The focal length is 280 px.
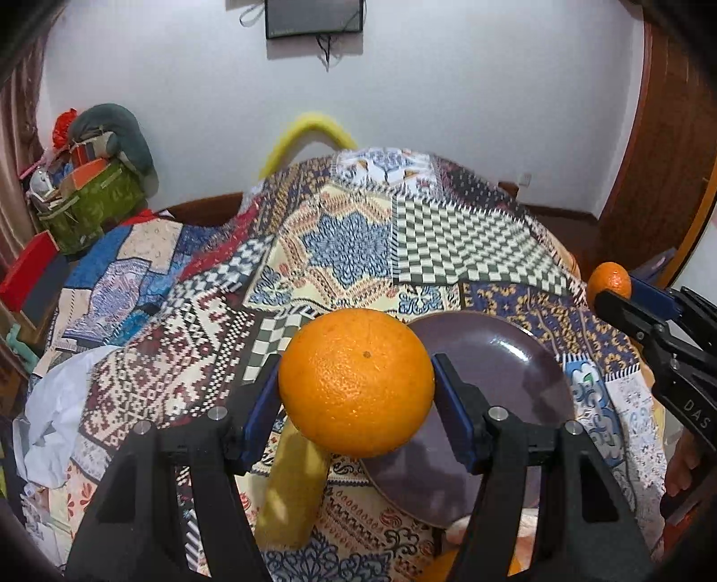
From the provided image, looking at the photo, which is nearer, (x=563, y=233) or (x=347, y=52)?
(x=347, y=52)

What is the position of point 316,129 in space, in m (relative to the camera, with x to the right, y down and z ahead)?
(-0.200, -0.738, 1.113)

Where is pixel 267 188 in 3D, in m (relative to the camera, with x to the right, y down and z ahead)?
(-0.201, -0.218, 0.552)

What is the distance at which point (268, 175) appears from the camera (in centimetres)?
123.7

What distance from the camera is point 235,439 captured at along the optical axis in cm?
6.5

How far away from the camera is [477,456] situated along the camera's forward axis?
0.200ft

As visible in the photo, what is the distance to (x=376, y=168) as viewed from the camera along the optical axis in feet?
1.493

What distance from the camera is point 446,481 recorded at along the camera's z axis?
15.9cm

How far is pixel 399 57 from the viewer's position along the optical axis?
2.907 ft

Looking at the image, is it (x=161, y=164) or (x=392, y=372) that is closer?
(x=392, y=372)

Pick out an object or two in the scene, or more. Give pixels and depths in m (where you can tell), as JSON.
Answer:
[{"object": "patchwork quilt", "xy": [350, 250], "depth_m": 0.359}, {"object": "dark purple plate", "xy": [515, 371], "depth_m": 0.216}, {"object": "white crumpled cloth", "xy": [58, 411]}, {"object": "yellow banana", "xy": [294, 488], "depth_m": 0.135}]

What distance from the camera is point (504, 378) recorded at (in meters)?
0.215

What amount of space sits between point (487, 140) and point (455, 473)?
152.9 cm

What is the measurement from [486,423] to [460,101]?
1.436 metres

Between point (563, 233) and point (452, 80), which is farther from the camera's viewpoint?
point (563, 233)

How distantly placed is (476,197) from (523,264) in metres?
0.198

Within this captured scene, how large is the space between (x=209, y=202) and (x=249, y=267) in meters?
0.542

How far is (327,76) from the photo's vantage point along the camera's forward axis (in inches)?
36.92
